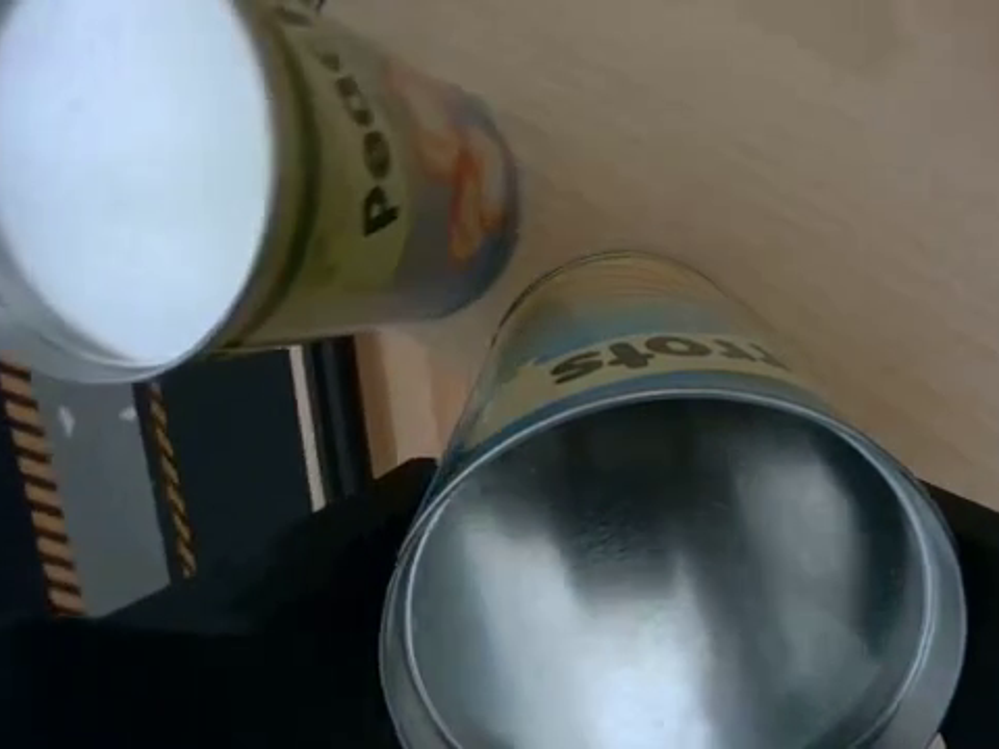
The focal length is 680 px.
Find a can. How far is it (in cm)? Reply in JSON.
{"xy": [677, 585], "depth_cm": 9.1}
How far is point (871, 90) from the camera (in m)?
0.155
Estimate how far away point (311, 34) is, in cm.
9.3
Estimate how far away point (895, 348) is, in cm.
16.2
